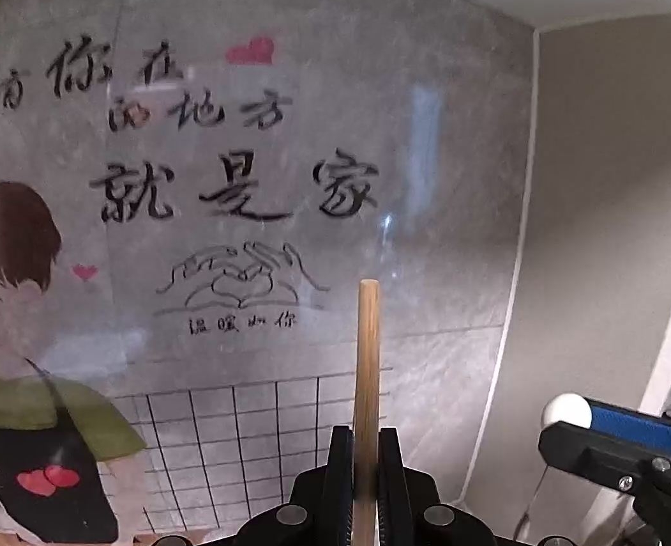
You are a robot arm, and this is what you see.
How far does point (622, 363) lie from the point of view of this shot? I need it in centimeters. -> Maybe 27.1 centimeters.
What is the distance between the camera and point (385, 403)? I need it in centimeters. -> Looks like 39.9 centimeters.
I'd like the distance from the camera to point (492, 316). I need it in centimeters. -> Estimated at 41.5 centimeters.
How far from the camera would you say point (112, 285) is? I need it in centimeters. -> Point (112, 285) sits about 28.3 centimeters away.
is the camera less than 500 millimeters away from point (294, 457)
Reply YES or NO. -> YES
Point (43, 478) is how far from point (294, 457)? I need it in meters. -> They're about 0.288 meters apart.
